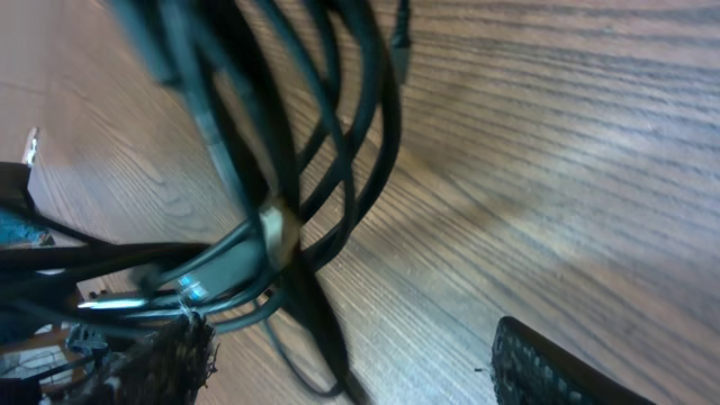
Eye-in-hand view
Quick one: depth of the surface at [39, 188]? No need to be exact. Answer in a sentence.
In this image, the depth of the surface at [39, 188] is roughly 68cm.
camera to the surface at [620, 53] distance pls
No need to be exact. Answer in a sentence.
Judging by eye, the surface at [620, 53] is 18cm from the camera.
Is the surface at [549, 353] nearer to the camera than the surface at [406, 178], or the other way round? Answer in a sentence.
Measured from the camera, the closer of the surface at [406, 178] and the surface at [549, 353] is the surface at [549, 353].
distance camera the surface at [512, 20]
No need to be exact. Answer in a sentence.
The surface at [512, 20] lies at roughly 20cm from the camera.
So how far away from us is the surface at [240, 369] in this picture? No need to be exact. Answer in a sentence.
The surface at [240, 369] sits 33cm from the camera.
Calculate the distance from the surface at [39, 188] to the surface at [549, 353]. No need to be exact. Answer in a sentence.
Measured in 3D, the distance from the surface at [39, 188] to the surface at [549, 353] is 88cm.
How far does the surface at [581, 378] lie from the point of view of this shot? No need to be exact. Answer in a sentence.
The distance between the camera and the surface at [581, 378] comes out to 6cm.
